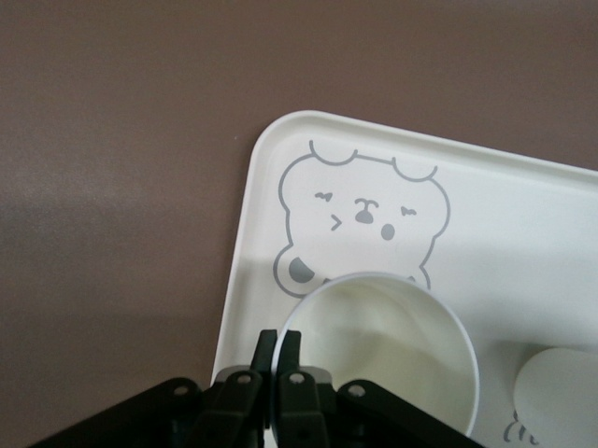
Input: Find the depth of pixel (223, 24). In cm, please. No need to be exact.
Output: I'd say 21 centimetres.
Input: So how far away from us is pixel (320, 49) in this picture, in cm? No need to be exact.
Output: It's about 21 centimetres away.
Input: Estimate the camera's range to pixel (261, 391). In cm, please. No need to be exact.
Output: Close to 12 centimetres.
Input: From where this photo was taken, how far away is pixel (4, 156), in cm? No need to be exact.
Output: It's about 19 centimetres away.
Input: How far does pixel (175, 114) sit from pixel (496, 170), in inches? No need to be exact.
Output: Estimated: 8 inches.
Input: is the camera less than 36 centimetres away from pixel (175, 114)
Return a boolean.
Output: True
